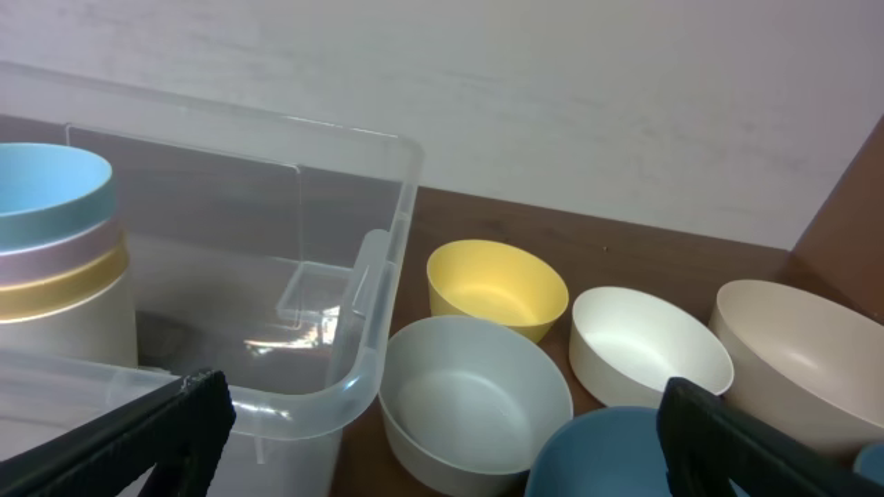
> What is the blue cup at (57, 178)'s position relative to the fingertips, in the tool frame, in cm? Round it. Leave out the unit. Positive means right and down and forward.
(-19, -1, 14)
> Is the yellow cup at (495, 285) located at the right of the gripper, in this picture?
Yes.
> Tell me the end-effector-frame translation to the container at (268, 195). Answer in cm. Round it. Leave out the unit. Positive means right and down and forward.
(-14, 4, 27)
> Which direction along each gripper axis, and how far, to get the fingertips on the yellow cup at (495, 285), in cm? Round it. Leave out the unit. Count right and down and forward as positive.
(5, 14, 30)
